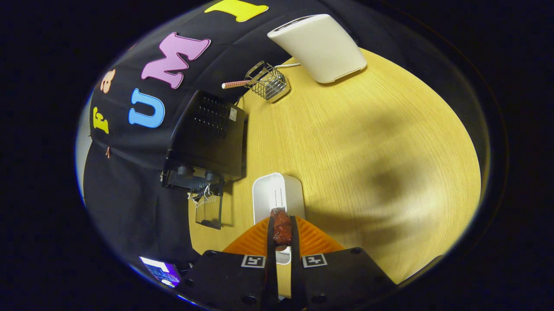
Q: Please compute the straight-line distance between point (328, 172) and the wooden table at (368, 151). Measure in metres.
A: 0.068
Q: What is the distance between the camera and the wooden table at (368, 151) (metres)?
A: 0.165
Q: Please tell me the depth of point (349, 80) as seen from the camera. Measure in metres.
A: 0.204
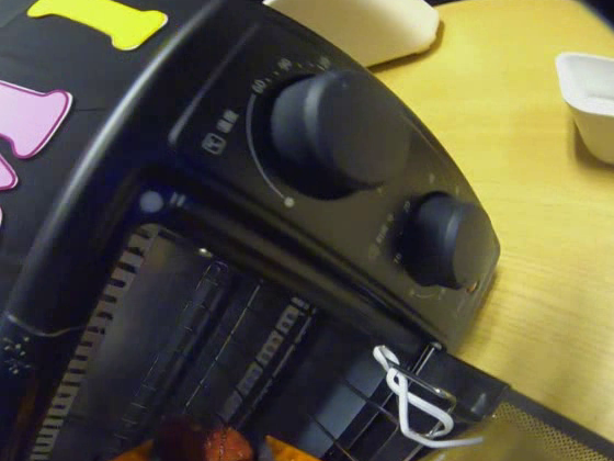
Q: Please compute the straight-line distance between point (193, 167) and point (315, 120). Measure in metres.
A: 0.030
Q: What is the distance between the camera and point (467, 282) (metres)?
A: 0.122
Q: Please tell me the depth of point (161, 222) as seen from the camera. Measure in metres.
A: 0.071
